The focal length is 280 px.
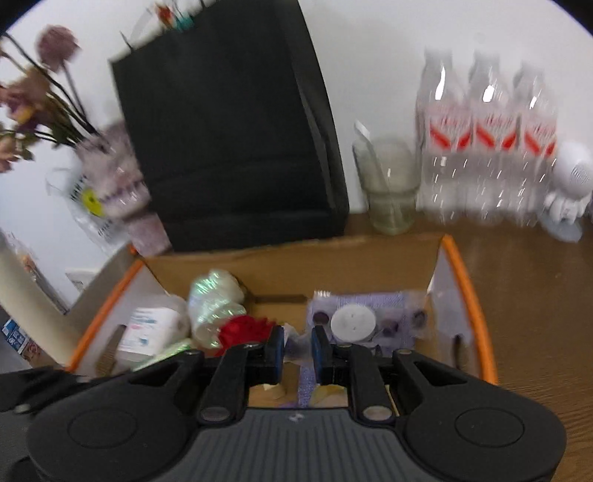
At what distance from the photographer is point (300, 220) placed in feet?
1.016

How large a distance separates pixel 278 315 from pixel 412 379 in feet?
0.707

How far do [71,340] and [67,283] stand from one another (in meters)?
1.117

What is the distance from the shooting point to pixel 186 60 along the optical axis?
217 millimetres

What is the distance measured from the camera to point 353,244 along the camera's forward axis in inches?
9.06

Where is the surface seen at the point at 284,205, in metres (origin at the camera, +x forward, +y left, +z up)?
(0.307, 0.017, 0.071)

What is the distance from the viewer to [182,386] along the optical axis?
67 mm

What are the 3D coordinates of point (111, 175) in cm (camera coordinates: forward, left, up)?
(33.3, 28.8, 14.2)

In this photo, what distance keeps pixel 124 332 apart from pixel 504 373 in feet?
1.239

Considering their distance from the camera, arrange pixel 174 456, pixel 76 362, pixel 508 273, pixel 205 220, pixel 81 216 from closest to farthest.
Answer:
pixel 174 456
pixel 76 362
pixel 508 273
pixel 205 220
pixel 81 216

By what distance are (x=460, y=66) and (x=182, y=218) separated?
0.429 meters

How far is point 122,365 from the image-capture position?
9.48 inches

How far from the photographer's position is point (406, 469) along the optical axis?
3.9cm

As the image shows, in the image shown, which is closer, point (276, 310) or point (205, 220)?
point (276, 310)

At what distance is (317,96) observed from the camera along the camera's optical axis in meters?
0.260

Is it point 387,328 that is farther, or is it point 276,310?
point 276,310

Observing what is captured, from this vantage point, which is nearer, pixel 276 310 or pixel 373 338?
pixel 373 338

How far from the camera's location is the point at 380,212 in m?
0.335

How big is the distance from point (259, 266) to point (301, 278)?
4.3 centimetres

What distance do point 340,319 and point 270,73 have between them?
0.238 meters

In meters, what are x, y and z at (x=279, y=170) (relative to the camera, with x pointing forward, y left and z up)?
(0.277, 0.021, 0.102)

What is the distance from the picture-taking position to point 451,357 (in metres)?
0.172

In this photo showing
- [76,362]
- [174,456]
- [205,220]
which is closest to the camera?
[174,456]
